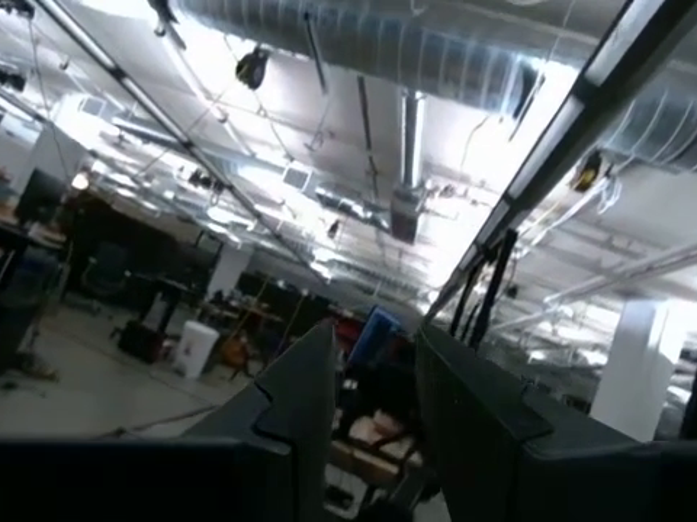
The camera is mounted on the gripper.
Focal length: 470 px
**Question:** What's the distance to the surface at column 172, row 160 from the camera position (m)?
**Answer:** 5.42

**Question:** Compute the norm of the vector from the surface at column 292, row 202 to the surface at column 272, row 89. Measure in m.
**Answer:** 1.98

**Question:** If I'm looking through this camera, how far away is the surface at column 118, row 150 (m)?
**Answer:** 5.30

**Question:** Work out whether the surface at column 562, row 39 or the surface at column 272, row 89 is the more distant one.
**Answer:** surface at column 272, row 89

**Question:** Measure the surface at column 118, row 150 to the surface at column 172, row 160, straight line. Measure in m.
**Answer:** 0.60

**Question:** Straight-line distance, the surface at column 360, row 277 to the surface at column 562, row 39 (m)?
**Answer:** 3.86

